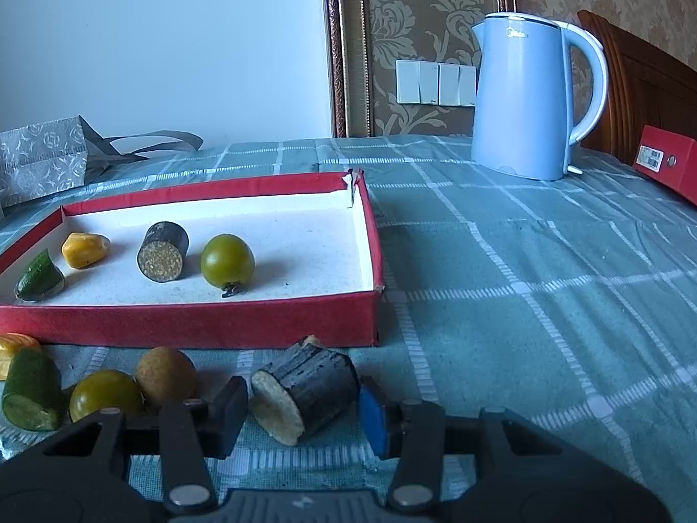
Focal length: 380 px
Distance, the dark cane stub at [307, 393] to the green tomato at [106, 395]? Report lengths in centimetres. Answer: Approximately 9 cm.
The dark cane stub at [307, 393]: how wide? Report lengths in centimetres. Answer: Approximately 3 cm.
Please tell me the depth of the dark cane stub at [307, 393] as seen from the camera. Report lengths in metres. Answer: Approximately 0.13 m.
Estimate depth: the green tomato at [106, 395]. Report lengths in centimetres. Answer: Approximately 14 cm.
